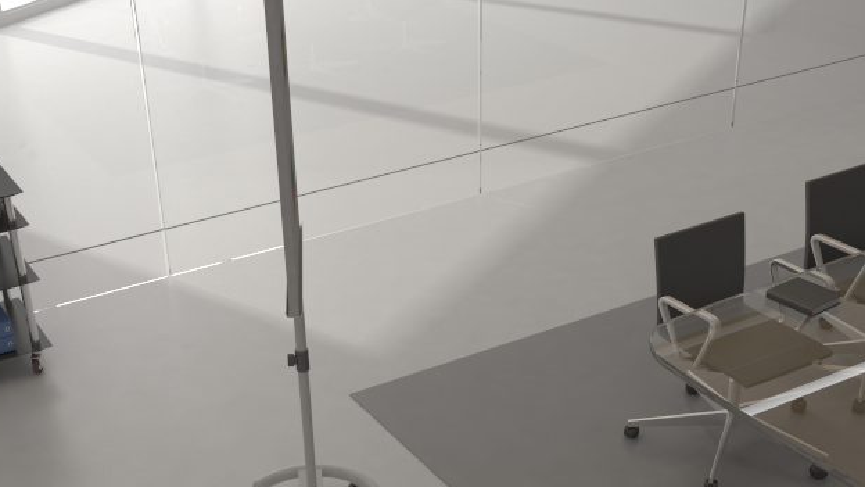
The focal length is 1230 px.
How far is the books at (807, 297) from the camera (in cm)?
410.3
